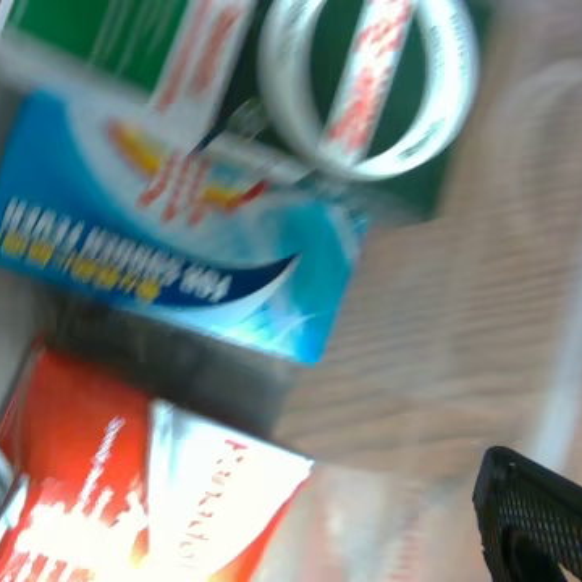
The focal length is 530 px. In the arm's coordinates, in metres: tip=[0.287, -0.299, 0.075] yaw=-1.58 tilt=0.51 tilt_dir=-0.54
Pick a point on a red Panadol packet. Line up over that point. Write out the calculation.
Red Panadol packet: at (138, 493)
Where the gripper would land: (162, 411)
Gap right in the image ≈ -0.007 m
Gap up in the image ≈ -0.023 m
Image right, in the arm's axes = (cos(yaw), sin(yaw)) = (cos(-1.58), sin(-1.58)) = (-0.009, -1.000)
Image up, in the arm's axes = (-sin(yaw), cos(yaw)) = (1.000, -0.009)
Move = gap right * image right + gap up * image up = -0.007 * (-0.009, -1.000) + (-0.023) * (1.000, -0.009) = (-0.023, 0.007) m
Target = tip + move = (0.287, -0.299) + (-0.023, 0.007) = (0.264, -0.292) m
Length of the move = sqrt((-0.023)^2 + 0.007^2) = 0.024 m
Lined up before the move (within 0.02 m)? 0.024 >= 0.02, so no
